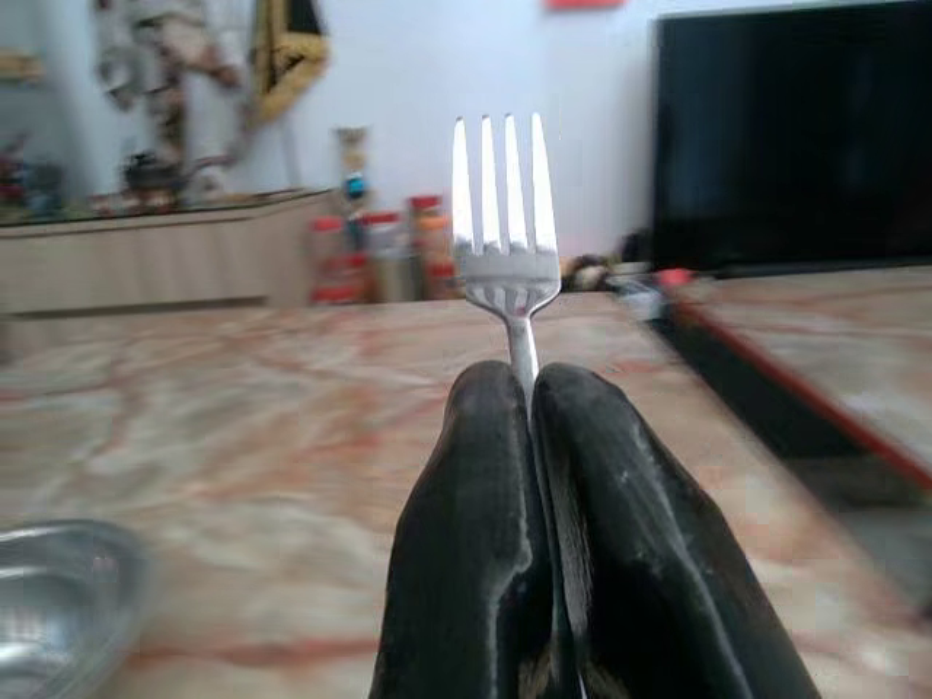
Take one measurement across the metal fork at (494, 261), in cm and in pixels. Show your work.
Real size: about 2.2 cm
Edges: (456, 266), (556, 255)
Apparent size = sqrt((556 - 456)^2 + (266 - 255)^2) = 101 px
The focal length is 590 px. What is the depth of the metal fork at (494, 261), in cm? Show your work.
Depth = focal length * real size / apparent size = 590 * 2.2 / 101 = 12.9 cm
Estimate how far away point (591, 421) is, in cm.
7.4
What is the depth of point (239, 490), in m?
0.441
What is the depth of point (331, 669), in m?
0.276
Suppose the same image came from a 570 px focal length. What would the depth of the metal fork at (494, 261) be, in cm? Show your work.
Depth = focal length * real size / apparent size = 570 * 2.2 / 101 = 12.4 cm
